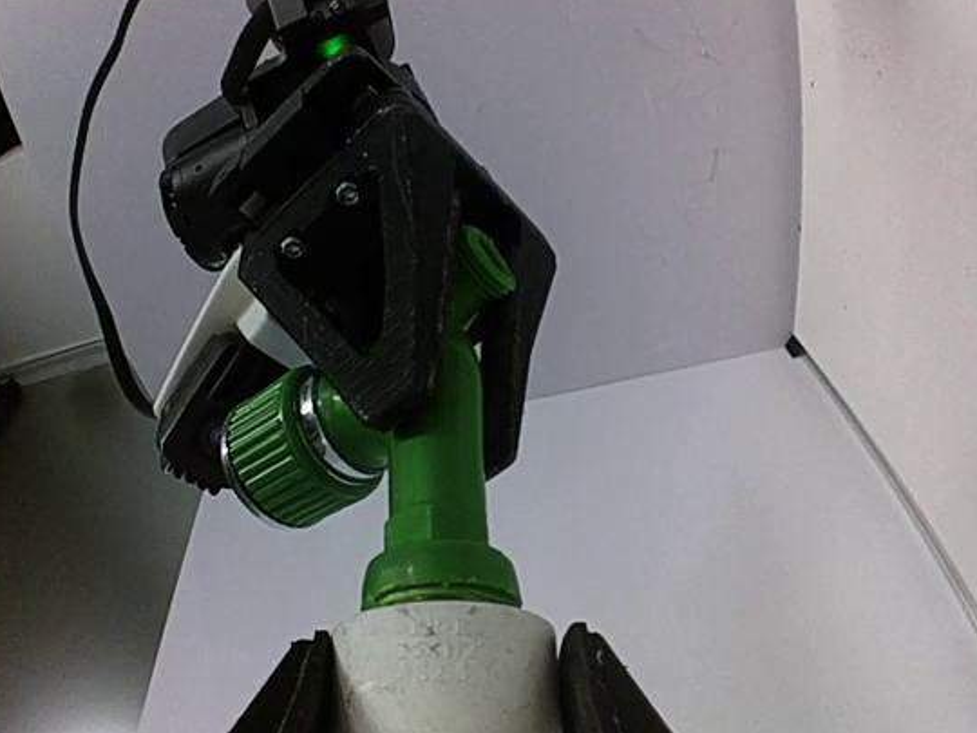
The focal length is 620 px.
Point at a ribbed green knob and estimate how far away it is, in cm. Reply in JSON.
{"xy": [275, 447], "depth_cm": 14.7}
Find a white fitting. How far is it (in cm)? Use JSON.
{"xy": [440, 679], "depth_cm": 7.4}
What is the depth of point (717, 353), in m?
0.847
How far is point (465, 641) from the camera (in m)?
0.079
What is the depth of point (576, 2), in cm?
59.2
